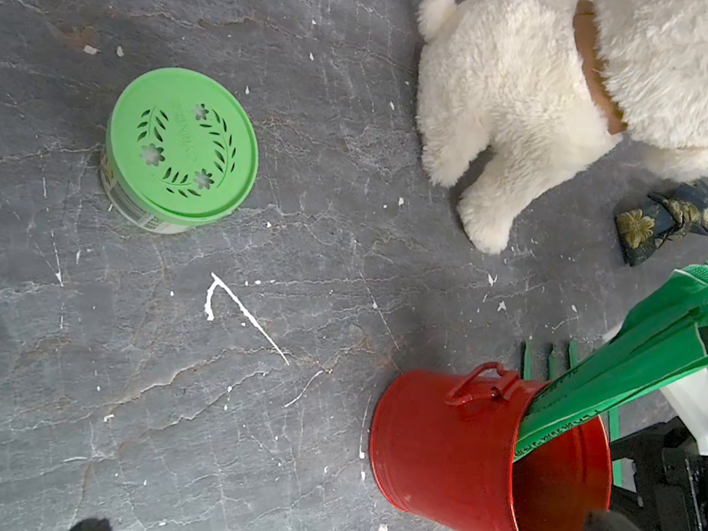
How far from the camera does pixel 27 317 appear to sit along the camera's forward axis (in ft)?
0.730

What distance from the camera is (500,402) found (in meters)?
0.257

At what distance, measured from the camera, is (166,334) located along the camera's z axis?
0.257m

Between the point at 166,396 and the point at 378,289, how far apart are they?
0.503ft

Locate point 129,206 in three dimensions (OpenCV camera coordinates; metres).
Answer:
(-0.105, -0.026, 0.229)

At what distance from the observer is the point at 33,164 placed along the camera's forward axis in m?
0.230

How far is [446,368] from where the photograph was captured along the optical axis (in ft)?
1.226

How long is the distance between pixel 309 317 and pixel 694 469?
24.9 centimetres

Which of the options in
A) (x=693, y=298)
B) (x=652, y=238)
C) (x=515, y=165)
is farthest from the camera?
(x=652, y=238)

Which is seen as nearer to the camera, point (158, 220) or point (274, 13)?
point (158, 220)

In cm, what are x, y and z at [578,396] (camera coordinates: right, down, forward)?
(10.0, 5.5, 21.9)

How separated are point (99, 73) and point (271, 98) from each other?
9.8 cm

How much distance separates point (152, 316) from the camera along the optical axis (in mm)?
254

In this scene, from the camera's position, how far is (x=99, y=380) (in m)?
0.237

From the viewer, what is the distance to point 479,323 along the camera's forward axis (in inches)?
15.79

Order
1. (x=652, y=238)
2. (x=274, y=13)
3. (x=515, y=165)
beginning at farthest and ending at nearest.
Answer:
(x=652, y=238) → (x=515, y=165) → (x=274, y=13)

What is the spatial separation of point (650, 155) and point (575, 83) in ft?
0.239

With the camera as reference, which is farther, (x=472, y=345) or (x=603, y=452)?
(x=472, y=345)

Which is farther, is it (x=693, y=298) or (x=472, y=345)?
(x=472, y=345)

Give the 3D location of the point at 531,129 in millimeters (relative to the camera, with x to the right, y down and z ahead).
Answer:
(120, -86, 333)

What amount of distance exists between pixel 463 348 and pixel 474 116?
0.164 m

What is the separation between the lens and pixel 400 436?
0.302 metres

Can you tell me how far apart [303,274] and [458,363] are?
14.9cm
